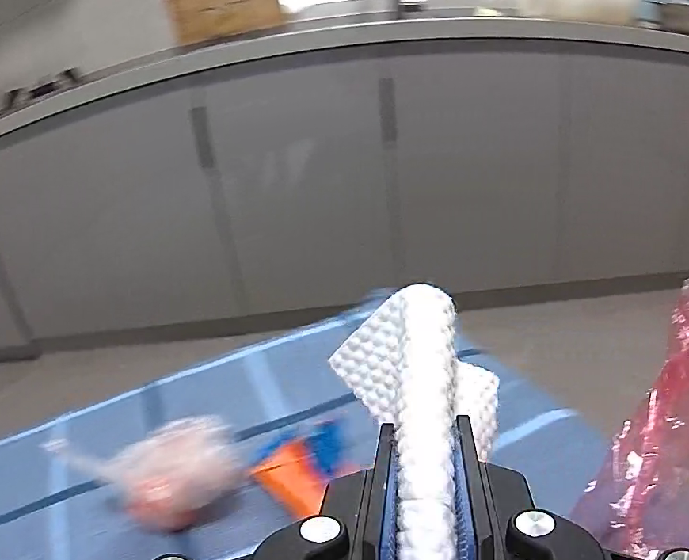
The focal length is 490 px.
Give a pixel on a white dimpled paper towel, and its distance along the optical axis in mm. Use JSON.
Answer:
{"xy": [424, 490], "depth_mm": 90}

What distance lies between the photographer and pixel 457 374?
4.86 inches

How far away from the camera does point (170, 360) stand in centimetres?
134.4

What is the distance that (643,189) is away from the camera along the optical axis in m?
1.101

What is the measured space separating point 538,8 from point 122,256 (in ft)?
4.132

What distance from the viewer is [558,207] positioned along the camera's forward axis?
1.146m

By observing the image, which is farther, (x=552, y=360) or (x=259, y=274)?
(x=259, y=274)

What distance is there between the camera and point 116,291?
1296 millimetres

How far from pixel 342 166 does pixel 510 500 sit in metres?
1.081

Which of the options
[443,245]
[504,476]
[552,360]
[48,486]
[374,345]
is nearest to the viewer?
[504,476]

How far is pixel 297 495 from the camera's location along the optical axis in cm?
28.4

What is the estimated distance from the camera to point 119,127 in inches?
42.20

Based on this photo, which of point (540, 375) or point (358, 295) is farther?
point (358, 295)

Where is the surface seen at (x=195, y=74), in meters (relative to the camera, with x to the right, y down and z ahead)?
(-0.351, -0.466, 1.014)

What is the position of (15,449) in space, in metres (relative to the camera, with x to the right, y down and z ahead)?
(-0.328, 0.153, 0.377)

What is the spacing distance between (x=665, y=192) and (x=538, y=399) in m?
1.074

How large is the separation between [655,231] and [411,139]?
0.731m

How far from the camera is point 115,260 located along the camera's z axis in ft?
4.091
